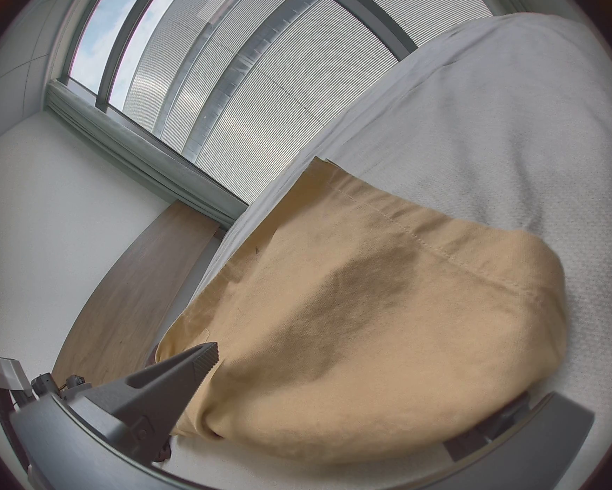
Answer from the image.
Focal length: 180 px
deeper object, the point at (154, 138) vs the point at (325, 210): the point at (154, 138)
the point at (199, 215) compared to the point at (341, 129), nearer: the point at (341, 129)
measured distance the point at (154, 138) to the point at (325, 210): 1557 millimetres
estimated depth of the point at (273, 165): 1062 millimetres
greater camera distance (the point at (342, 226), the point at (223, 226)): the point at (223, 226)
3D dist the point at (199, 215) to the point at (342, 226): 1372 millimetres
